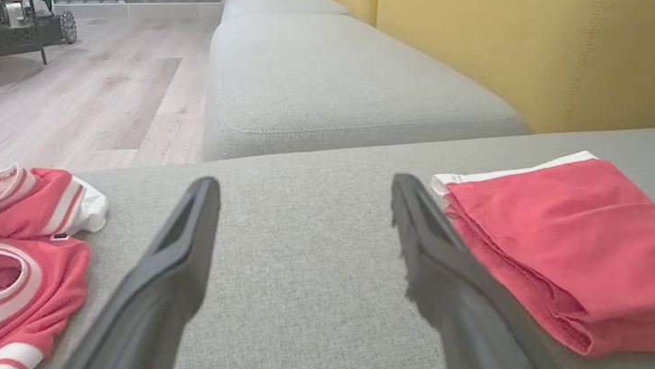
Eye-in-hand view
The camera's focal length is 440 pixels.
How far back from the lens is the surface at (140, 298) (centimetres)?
approximately 7.2 cm
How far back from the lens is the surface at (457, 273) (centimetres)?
approximately 7.9 cm
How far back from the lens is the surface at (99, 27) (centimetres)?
approximately 319.6 cm
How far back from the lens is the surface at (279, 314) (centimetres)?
approximately 29.2 cm
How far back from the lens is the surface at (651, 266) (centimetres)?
approximately 29.0 cm
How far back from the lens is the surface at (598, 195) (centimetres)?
approximately 33.5 cm
